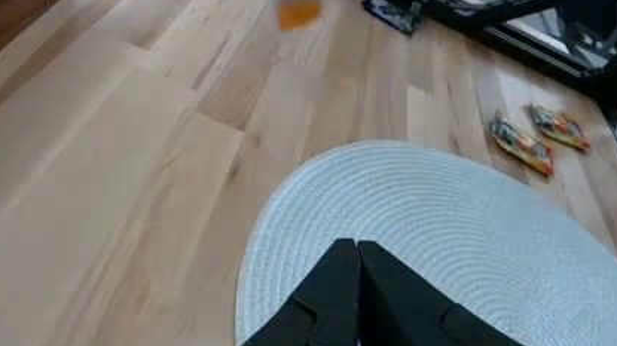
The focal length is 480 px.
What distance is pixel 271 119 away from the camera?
0.37 m

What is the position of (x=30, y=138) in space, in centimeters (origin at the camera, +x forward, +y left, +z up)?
(27.0, 15.4, 1.9)

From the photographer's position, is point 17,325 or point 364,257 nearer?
point 364,257

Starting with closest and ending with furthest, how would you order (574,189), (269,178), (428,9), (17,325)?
1. (17,325)
2. (269,178)
3. (574,189)
4. (428,9)

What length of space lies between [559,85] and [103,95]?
614mm

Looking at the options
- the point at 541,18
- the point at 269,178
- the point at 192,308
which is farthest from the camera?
the point at 541,18

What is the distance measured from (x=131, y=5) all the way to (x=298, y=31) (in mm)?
157

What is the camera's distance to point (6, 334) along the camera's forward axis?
0.654 ft

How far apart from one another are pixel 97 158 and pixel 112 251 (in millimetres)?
65

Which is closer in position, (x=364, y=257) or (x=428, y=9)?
(x=364, y=257)

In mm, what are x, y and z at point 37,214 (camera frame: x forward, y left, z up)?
(242, 135, -21)

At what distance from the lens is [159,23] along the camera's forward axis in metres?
0.40

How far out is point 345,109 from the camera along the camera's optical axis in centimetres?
41.6

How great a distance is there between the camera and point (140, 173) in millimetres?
284

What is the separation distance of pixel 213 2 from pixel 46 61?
7.08 inches

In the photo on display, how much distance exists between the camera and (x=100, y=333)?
21.3 centimetres

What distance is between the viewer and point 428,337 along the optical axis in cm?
6.3

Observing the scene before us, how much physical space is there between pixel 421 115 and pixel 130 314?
32.6 centimetres

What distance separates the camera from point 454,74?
1.822ft

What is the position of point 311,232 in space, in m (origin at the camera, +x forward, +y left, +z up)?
(0.302, -0.002, -0.037)

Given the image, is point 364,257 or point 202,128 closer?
point 364,257

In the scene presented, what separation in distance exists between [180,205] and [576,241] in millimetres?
337

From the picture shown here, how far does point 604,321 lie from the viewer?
0.35m
